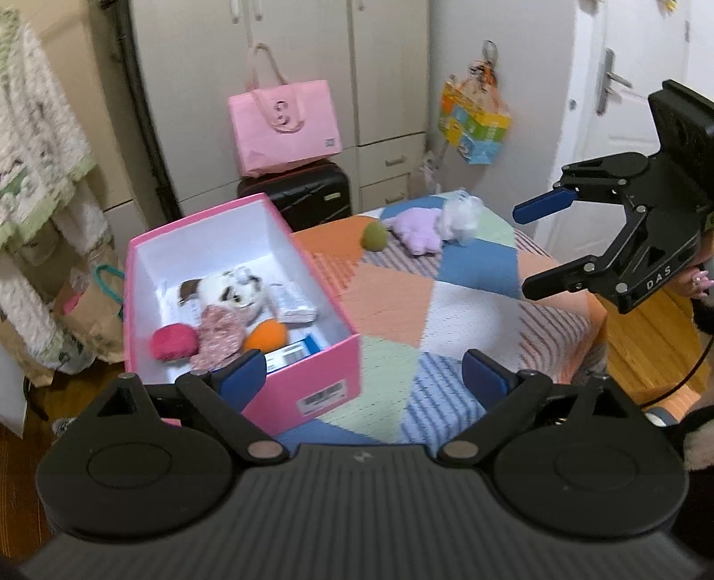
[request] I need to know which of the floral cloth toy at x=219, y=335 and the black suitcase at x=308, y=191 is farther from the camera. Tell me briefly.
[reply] The black suitcase.
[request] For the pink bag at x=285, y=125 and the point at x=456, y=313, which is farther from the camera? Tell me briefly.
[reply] Probably the pink bag at x=285, y=125.
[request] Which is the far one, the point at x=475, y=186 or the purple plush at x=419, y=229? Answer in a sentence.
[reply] I'd go with the point at x=475, y=186.
